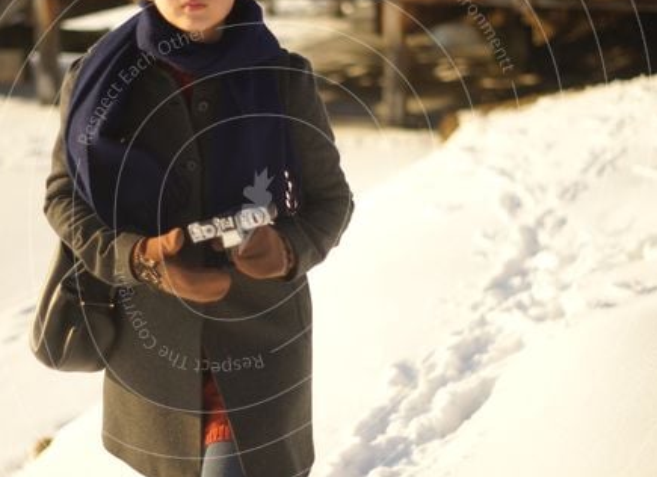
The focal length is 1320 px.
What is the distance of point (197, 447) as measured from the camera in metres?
2.66

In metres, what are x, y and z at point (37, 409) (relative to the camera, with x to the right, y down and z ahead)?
(-1.17, 0.69, 5.26)

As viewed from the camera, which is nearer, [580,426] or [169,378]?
[169,378]

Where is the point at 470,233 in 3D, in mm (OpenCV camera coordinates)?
(574, -21, 5393)

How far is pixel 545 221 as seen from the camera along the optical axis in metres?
5.40

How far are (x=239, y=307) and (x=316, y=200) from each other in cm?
27

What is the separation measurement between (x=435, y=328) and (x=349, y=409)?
0.56 metres

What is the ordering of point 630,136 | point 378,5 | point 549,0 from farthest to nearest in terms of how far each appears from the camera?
point 378,5 > point 549,0 > point 630,136

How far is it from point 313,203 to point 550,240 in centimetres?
268

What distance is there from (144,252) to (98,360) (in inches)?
13.3

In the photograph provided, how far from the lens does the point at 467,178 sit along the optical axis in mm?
6135

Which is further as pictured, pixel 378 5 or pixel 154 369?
pixel 378 5

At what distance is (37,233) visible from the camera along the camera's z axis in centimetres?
713

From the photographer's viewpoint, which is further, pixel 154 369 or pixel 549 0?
pixel 549 0

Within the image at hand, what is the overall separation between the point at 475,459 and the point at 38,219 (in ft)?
13.3

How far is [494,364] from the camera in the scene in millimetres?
4267

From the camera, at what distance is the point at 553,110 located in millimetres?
7138

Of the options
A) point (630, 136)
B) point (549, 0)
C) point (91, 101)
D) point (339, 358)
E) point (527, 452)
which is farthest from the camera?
point (549, 0)

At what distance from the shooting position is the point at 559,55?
1019 centimetres

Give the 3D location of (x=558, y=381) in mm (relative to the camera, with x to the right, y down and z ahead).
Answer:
(677, 422, 3946)

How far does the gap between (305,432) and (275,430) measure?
5.6 inches

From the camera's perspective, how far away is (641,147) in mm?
5829

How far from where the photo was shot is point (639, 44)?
1002 cm
